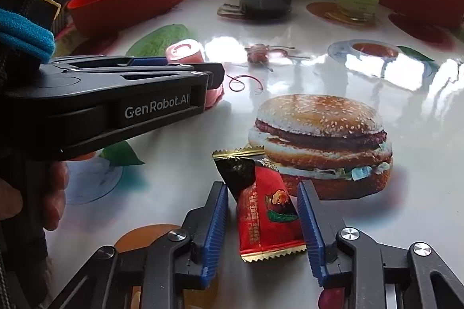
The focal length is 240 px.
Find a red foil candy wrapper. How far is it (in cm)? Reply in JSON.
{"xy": [268, 224], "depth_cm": 10.1}
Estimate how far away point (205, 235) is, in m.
0.08
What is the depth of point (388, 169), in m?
0.14
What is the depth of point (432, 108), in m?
0.17
